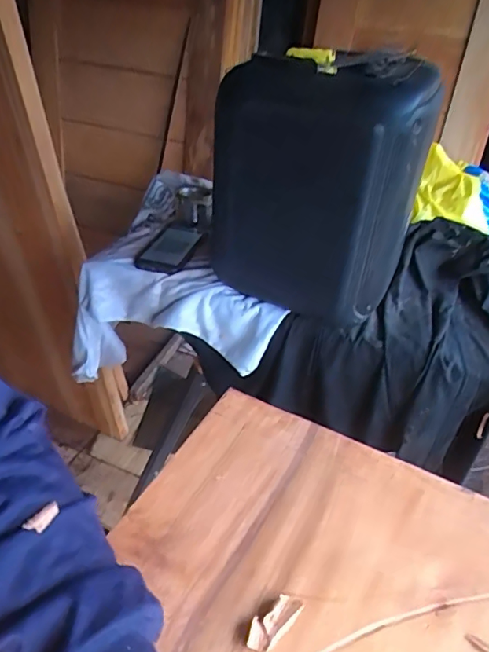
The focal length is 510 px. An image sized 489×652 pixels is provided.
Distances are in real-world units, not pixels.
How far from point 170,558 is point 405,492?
23.0 cm

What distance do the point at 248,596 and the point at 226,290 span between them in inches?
18.31

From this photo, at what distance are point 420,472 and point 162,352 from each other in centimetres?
149.0

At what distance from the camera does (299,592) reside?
40.5 centimetres

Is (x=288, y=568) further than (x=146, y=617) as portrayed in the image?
Yes

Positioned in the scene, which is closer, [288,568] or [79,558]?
[79,558]

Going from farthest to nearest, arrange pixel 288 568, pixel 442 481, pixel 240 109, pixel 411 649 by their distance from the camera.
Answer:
1. pixel 240 109
2. pixel 442 481
3. pixel 288 568
4. pixel 411 649

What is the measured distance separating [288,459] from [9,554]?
29.2 cm

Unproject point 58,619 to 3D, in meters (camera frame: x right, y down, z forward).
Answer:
(-0.098, 0.154, 0.267)

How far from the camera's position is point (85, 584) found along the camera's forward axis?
27.5 cm

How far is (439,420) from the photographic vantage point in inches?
27.64

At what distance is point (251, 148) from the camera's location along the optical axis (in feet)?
2.145

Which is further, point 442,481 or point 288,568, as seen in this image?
point 442,481

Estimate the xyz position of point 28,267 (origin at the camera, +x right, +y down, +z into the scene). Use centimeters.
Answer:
(-52.5, -14.2, 123.5)

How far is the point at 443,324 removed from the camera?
0.749 meters

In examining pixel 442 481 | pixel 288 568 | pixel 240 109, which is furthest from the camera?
pixel 240 109

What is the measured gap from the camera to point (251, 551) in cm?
43.4

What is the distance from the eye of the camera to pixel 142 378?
1.909 m

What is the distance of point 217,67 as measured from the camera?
1600 mm

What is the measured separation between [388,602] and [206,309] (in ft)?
1.618

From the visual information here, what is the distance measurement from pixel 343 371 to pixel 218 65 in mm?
1246

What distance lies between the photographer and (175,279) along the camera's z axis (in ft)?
2.653

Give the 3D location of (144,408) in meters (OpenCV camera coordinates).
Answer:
(-0.342, 0.280, 1.733)
